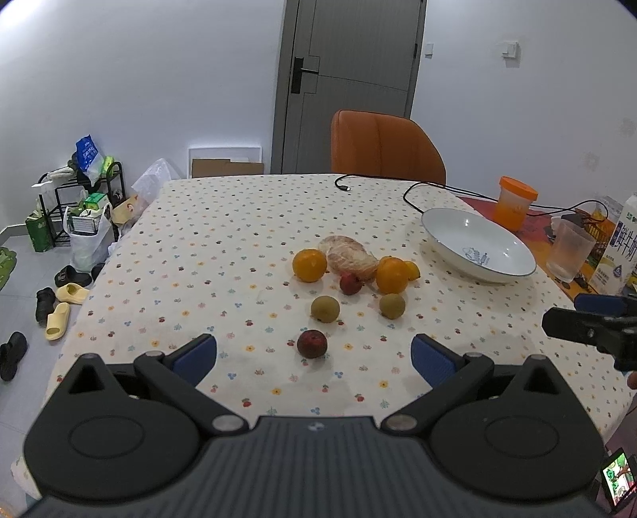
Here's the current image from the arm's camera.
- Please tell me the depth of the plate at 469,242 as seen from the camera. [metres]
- approx. 0.471 m
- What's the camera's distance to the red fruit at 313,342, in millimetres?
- approx. 244 mm
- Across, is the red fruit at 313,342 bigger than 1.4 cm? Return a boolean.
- true
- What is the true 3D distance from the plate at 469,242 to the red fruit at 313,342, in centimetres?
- approx. 37.0 cm
